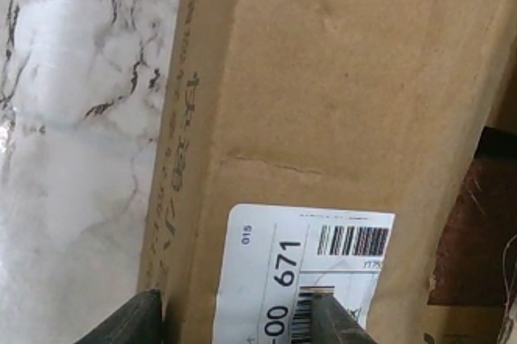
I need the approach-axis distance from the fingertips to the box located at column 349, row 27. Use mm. 34 mm
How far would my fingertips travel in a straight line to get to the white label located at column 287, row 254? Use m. 0.02 m
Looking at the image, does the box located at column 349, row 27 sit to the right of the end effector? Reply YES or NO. YES
